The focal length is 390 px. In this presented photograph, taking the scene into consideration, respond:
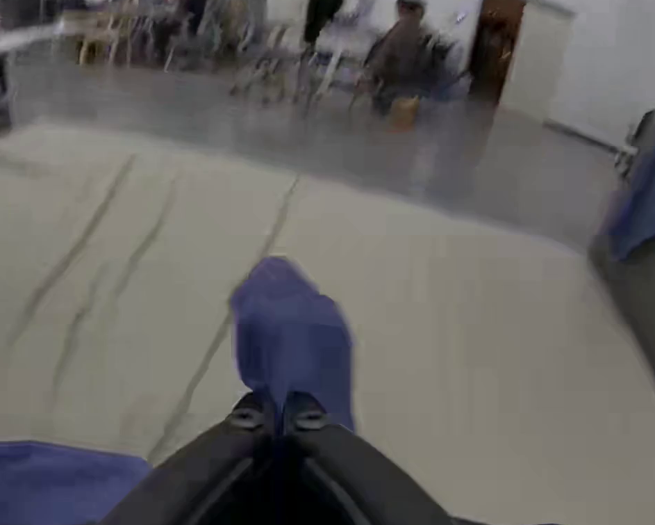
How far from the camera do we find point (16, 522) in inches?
9.94

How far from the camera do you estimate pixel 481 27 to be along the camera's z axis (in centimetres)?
542.5

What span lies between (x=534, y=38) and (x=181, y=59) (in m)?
5.53

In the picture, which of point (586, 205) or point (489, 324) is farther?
point (586, 205)

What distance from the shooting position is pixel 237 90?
148.82 inches

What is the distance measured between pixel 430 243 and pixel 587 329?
1.428 feet

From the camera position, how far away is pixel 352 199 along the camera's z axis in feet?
3.45

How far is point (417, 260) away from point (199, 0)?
14.296 ft

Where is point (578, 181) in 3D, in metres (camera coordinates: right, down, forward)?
(2.858, -0.840, 3.852)

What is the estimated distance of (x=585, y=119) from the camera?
5.90m

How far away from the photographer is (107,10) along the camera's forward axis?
3.81 meters

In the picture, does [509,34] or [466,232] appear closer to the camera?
[466,232]

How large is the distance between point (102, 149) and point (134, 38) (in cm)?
431.1

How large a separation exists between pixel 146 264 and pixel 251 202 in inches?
13.09

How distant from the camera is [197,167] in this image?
102.1 centimetres

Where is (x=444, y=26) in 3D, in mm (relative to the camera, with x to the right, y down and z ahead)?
(2006, -3741, 5508)

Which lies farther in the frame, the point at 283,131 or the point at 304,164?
the point at 283,131

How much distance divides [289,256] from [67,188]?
58.1 cm

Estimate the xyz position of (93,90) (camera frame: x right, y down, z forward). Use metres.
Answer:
(-2.323, -1.728, 3.227)

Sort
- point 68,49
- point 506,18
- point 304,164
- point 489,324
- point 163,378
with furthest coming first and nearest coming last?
point 506,18
point 68,49
point 304,164
point 489,324
point 163,378

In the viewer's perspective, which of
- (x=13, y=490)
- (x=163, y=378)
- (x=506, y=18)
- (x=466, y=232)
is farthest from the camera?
(x=506, y=18)

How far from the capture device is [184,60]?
414.0cm

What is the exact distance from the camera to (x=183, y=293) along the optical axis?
0.64 m
